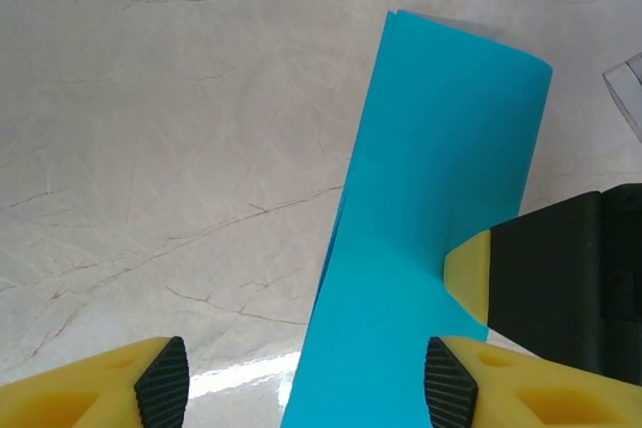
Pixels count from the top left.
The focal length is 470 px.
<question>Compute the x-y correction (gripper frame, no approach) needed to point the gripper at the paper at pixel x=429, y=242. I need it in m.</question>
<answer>Move 0.059 m to the right and 0.048 m down.</answer>
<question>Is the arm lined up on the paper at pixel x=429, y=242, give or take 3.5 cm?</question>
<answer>Nope.</answer>
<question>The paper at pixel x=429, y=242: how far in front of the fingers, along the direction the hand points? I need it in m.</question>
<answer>0.116 m more.</answer>
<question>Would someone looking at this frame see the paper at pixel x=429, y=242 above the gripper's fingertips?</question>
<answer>Yep.</answer>
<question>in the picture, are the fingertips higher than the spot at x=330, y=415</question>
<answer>Yep.</answer>
